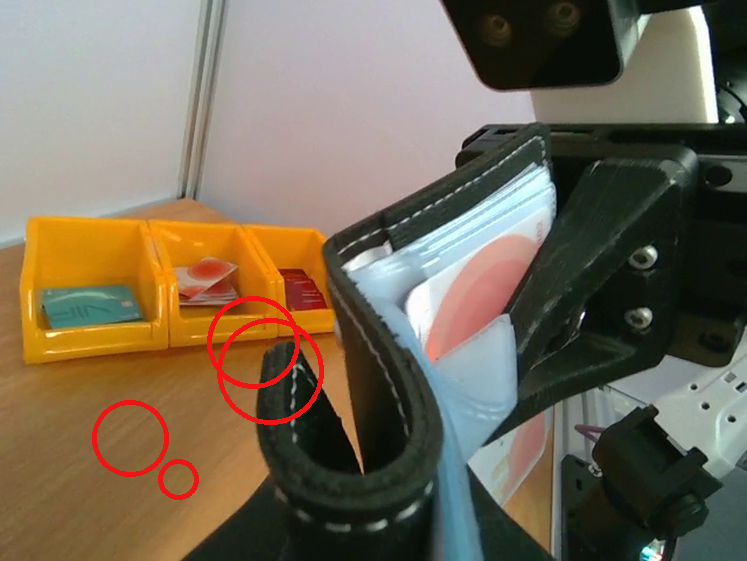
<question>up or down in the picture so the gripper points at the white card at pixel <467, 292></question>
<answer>Up</answer>
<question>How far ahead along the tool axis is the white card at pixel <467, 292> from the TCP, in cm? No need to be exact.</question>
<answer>2 cm</answer>
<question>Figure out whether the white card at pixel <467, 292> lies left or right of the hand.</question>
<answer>Right</answer>
